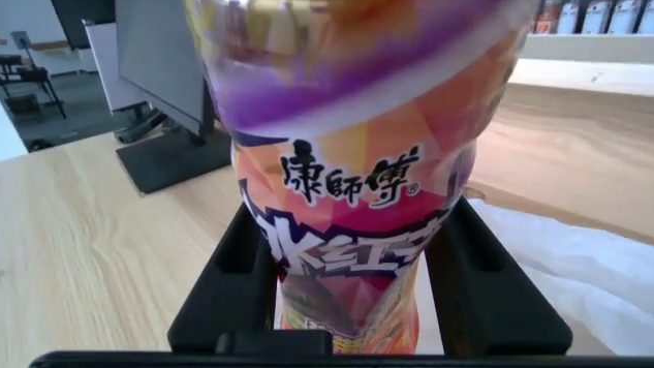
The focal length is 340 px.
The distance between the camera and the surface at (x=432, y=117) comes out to 56 millimetres.
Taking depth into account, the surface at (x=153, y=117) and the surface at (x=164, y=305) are 535 millimetres apart.
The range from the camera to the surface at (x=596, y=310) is 196 millimetres.
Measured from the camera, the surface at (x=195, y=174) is 490 millimetres away.
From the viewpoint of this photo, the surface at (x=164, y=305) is 284 millimetres away.
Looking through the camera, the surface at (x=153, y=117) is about 704 millimetres away.
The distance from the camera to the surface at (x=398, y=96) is 52 millimetres.
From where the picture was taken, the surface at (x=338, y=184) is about 63 millimetres away.
